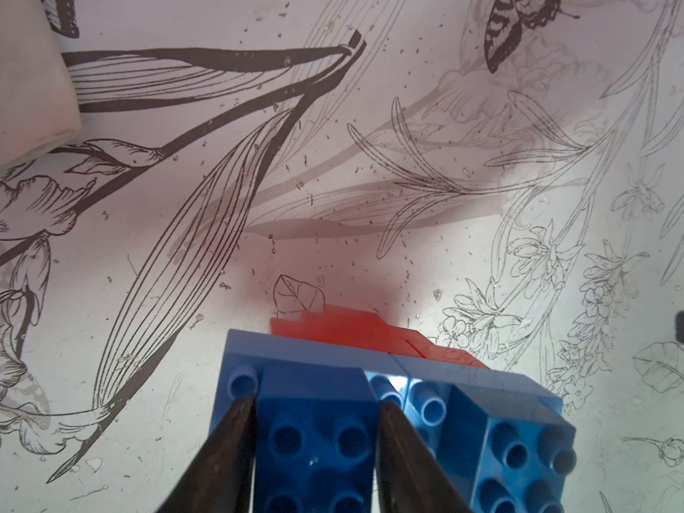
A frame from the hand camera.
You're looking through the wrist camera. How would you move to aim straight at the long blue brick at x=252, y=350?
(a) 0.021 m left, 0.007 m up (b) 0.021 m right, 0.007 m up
a
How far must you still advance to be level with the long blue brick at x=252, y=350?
0.018 m
